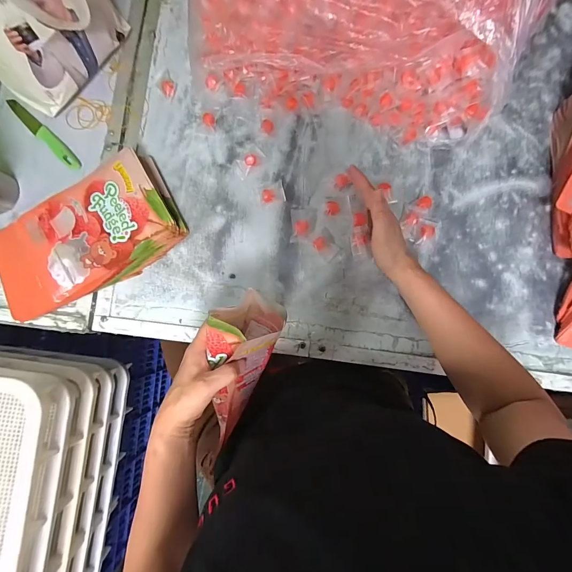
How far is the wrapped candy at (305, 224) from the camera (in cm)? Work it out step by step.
Opposite edges: (303, 208), (303, 240)
True size ≈ 5.3 cm
Apparent size = 240 - 208 = 32 px
Focal length ≈ 320 px
Distance from the camera = focal length · true size / apparent size = 320 · 5.3 / 32 = 53.0 cm
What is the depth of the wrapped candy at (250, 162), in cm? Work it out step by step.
Opposite edges: (237, 172), (264, 155)
True size ≈ 5.4 cm
Apparent size = √((264 - 237)² + (172 - 155)²) = 32 px
Distance from the camera = focal length · true size / apparent size = 320 · 5.4 / 32 = 54.0 cm
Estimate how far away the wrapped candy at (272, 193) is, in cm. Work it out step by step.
Opposite edges: (259, 195), (284, 190)
True size ≈ 4.3 cm
Apparent size = √((284 - 259)² + (195 - 190)²) = 25 px
Distance from the camera = focal length · true size / apparent size = 320 · 4.3 / 25 = 55.0 cm
